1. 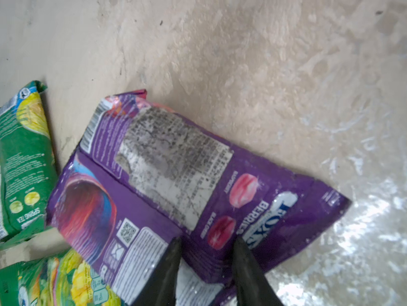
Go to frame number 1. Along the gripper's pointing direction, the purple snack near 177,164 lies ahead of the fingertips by 1.8 cm.
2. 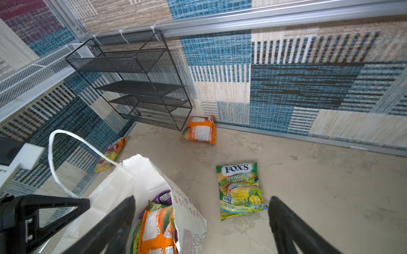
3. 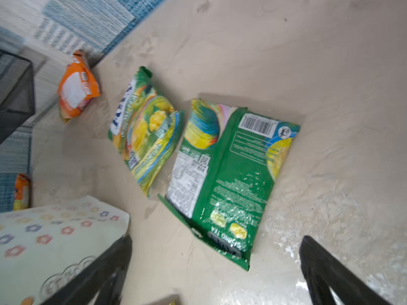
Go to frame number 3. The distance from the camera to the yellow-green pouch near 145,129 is 23.8 cm.
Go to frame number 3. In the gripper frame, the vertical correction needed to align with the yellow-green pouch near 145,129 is 0.6 cm up.
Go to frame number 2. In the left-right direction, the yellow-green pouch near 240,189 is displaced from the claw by 11.9 cm to the right.
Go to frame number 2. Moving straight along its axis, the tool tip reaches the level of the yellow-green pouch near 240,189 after 23.7 cm.
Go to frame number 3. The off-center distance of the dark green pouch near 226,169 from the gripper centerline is 1.5 cm to the right.
